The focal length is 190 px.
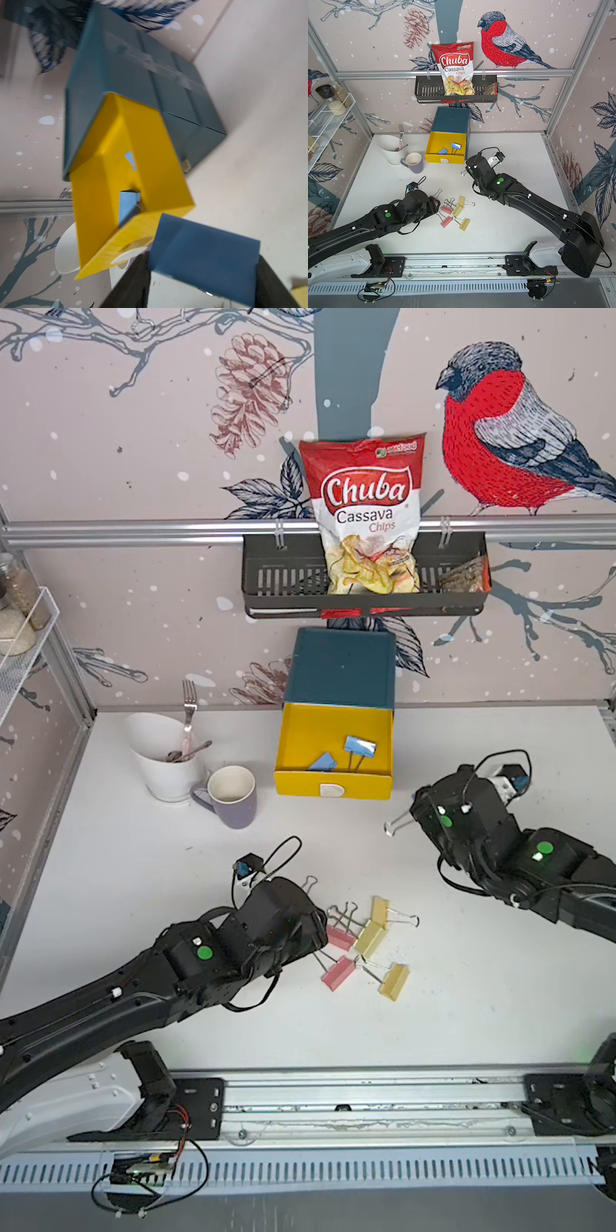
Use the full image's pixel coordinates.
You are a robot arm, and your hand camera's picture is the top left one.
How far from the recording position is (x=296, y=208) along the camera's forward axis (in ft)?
0.737

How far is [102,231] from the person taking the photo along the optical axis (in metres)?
0.320

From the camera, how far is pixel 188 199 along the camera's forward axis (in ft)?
0.637

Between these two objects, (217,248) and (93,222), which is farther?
(93,222)

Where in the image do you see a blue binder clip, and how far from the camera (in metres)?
(204, 252), 0.082 metres

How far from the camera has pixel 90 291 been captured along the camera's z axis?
0.692m

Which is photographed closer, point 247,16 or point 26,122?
point 247,16

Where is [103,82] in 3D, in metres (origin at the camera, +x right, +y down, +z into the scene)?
(-0.054, -0.075, 0.236)

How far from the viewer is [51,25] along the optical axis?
43.4 cm

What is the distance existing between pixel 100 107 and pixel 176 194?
0.131 meters

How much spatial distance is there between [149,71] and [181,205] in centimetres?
19.8

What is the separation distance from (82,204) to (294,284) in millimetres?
323

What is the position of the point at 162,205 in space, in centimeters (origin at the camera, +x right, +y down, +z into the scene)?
(1.0, 4.3, 17.5)

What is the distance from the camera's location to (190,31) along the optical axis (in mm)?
462

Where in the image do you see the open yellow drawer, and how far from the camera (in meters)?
(104, 175), 0.377 meters

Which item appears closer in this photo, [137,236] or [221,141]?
[137,236]

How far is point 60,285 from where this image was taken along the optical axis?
67.7 centimetres

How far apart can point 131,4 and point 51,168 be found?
0.515m

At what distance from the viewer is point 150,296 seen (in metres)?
0.478
